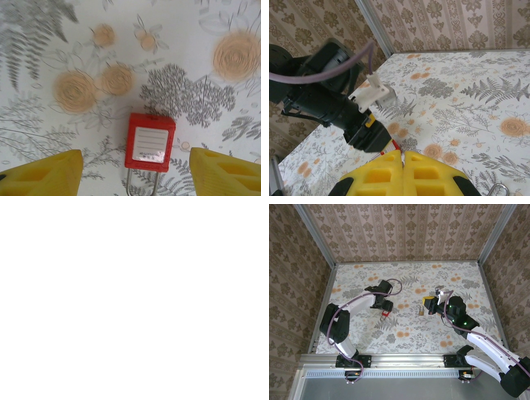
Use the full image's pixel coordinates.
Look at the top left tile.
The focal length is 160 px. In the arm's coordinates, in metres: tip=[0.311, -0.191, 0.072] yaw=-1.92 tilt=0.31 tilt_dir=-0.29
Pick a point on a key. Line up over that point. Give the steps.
Key: pixel (148, 142)
Where the gripper would land: (135, 133)
Offset right in the image ≈ 0.012 m
Offset up in the image ≈ -0.009 m
Image right, in the arm's axes = (cos(yaw), sin(yaw)) = (cos(-1.92), sin(-1.92)) = (-0.342, -0.940)
Image up, in the arm's axes = (-sin(yaw), cos(yaw)) = (0.940, -0.342)
Move = offset right × image right + offset up × image up = 0.012 × (-0.342, -0.940) + (-0.009) × (0.940, -0.342) = (-0.013, -0.008) m
Goal = tip + move = (0.311, -0.191) + (-0.013, -0.008) = (0.298, -0.199) m
Length of the move = √((-0.013)² + (-0.008)²) = 0.015 m
Lined up to begin with (within 0.02 m)? 0.015 < 0.02, so yes
